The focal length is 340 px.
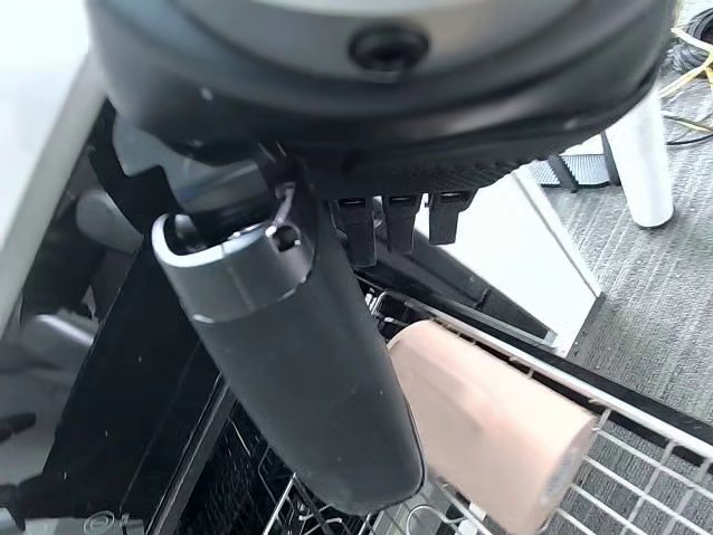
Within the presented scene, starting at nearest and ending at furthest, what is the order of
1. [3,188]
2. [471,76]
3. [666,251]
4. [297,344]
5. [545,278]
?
1. [471,76]
2. [297,344]
3. [3,188]
4. [545,278]
5. [666,251]

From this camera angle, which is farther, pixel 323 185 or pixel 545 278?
pixel 545 278

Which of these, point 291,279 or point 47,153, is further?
point 47,153

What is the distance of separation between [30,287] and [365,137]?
15.4 centimetres

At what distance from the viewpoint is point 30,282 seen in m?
0.132

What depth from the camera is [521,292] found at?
1.339ft

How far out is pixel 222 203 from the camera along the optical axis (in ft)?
0.210

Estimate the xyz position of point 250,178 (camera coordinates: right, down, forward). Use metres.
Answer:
(-0.019, -0.016, 0.062)

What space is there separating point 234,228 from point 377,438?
65mm

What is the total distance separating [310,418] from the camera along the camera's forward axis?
80 mm

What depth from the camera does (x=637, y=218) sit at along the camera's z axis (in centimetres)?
59.4

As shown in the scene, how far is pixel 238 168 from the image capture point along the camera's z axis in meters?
0.062

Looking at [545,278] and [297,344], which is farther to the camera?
[545,278]

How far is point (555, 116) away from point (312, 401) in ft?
0.241

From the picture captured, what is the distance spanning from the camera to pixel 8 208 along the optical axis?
11.3 cm

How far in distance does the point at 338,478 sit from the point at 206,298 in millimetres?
62

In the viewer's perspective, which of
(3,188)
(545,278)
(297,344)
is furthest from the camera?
(545,278)

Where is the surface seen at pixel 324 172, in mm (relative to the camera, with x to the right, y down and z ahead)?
(-6, -19, 69)

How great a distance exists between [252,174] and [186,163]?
0.012 meters

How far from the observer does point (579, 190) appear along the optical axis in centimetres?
72.3

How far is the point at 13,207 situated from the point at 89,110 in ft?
0.139

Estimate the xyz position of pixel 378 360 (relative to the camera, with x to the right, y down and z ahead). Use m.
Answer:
(0.006, 0.024, 0.087)

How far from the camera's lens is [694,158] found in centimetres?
61.2
